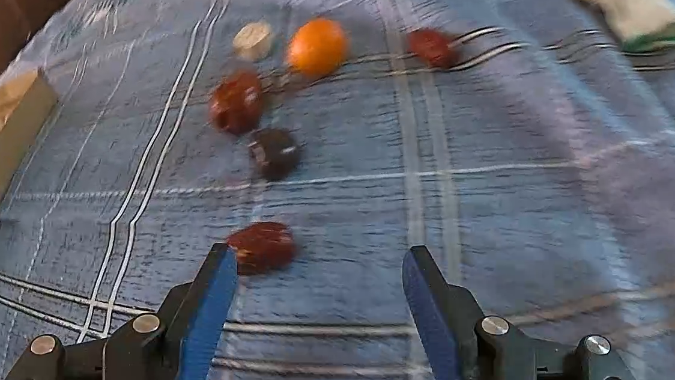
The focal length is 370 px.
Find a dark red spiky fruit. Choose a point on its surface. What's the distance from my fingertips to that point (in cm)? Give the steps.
Where the fingertips would meet: pixel (319, 257), depth ~ 12.9 cm
Dark red spiky fruit: pixel (263, 248), depth ~ 14.4 cm
Forward = object depth - fingertip depth = 14.4 - 12.9 = 1.5 cm
Right of the fingertips ~ -2.3 cm
Down from the fingertips ~ 0.0 cm
Distance = sqrt(forward**2 + right**2 + down**2) = sqrt(1.5**2 + (-2.3)**2 + 0.0**2) = 2.7 cm
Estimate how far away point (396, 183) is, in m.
0.162
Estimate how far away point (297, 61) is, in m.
0.209
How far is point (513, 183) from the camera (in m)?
0.148
